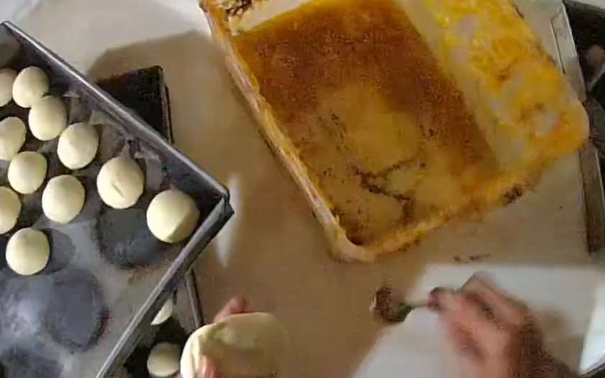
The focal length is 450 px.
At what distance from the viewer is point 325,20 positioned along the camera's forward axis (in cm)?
57.7

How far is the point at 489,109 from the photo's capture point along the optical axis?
51.0 centimetres

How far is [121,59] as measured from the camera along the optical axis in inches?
21.76

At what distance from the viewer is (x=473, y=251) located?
1.729ft

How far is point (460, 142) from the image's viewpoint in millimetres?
547

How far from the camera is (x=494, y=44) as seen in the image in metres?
0.451

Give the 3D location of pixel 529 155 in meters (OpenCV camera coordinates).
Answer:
(0.258, -0.047, 0.464)

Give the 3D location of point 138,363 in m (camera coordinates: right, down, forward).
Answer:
(-0.192, 0.193, 0.456)

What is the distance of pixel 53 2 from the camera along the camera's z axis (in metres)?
0.639

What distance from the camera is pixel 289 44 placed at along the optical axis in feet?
1.873

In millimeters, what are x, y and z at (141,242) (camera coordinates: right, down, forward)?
(-174, 53, 456)

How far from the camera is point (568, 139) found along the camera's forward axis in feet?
1.302
